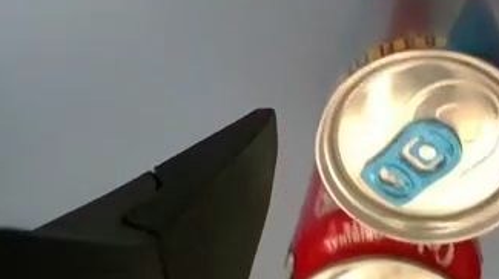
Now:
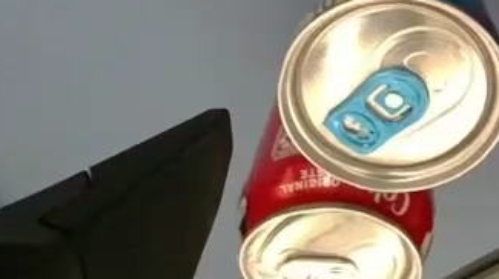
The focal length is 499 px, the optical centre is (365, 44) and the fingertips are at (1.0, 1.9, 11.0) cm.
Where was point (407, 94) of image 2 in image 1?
[439, 145]
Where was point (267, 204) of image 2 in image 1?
[314, 260]
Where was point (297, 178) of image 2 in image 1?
[340, 232]
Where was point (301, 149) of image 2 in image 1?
[340, 203]
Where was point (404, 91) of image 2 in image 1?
[437, 142]
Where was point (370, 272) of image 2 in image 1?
out of view
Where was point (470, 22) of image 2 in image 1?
[497, 73]
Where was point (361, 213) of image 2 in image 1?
[406, 265]
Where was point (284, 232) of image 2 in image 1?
out of view
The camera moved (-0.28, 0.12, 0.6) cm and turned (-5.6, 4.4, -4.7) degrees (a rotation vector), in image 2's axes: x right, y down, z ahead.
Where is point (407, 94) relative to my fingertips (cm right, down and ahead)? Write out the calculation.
In image 1: (439, 145)
Lens distortion: small
Corrected for the turn = (439, 145) rotated by (5.6, -4.4, 4.7) degrees = (393, 99)
Disparity in x = 393 − 407 = -14 px
Pixels from centre = 393 − 365 = 28 px
Depth = (focal length × move right − pixels from centre × move ahead) ÷ disparity = (499 × (-0.28) − 28 × 0.6) ÷ (-14) = (-139.72 − 16.8) ÷ (-14) = -156.52 ÷ (-14) = 11.2 cm
Right of the camera = (x − centre x) × depth ÷ focal length = (407 − 365) × 11.2 ÷ 499 = 0.9 cm
Down from the camera = (y − centre y) × depth ÷ focal length = (94 − 44) × 11.2 ÷ 499 = 1.1 cm
From the fingertips = (right, down, depth) − fingertips = (0.9, 1.1, 11.2) − (1.0, 1.9, 11.0) = (-0.1, -0.8, 0.2) cm
Would the fingertips close on that exact spot? yes
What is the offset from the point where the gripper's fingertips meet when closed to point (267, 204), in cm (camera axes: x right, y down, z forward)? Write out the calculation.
In image 1: (314, 260)
Lens distortion: small
Corrected for the turn = (314, 260) rotated by (5.6, -4.4, 4.7) degrees = (262, 200)
Disparity in x = 262 − 267 = -5 px, too small to triangulate
Depth ≈ 14.2 cm
Right of the camera = (x − centre x) × depth ÷ focal length = (267 − 365) × 14.2 ÷ 499 = -2.8 cm
Down from the camera = (y − centre y) × depth ÷ focal length = (204 − 44) × 14.2 ÷ 499 = 4.6 cm
From the fingertips = (right, down, depth) − fingertips = (-2.8, 4.6, 14.2) − (1.0, 1.9, 11.0) = (-3.8, 2.7, 3.2) cm
Would the fingertips close on that exact spot? no
